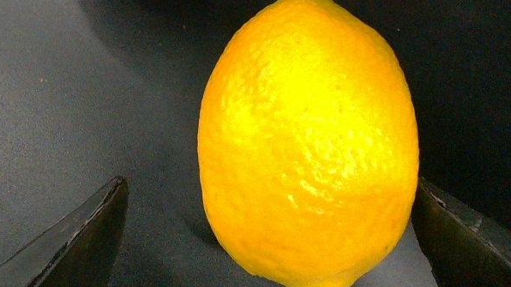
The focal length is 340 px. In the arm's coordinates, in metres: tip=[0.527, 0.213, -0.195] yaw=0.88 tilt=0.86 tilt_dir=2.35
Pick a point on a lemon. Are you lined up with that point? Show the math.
Lemon: at (309, 151)
Spot straight below the gripper: (263, 189)
Error right in the image ≈ 0.006 m
Error up in the image ≈ 0.006 m
Image right, in the arm's axes = (cos(yaw), sin(yaw)) = (cos(0.88), sin(0.88)) = (0.637, 0.771)
Image up, in the arm's axes = (-sin(yaw), cos(yaw)) = (-0.771, 0.637)
Move = error right × image right + error up × image up = 0.006 × (0.637, 0.771) + 0.006 × (-0.771, 0.637) = (-0.001, 0.008) m
New position = tip + move = (0.527, 0.213) + (-0.001, 0.008) = (0.526, 0.221) m
Distance to move = √((-0.001)² + 0.008²) = 0.008 m
Lined up (within 0.02 m)? 0.008 < 0.02, so yes
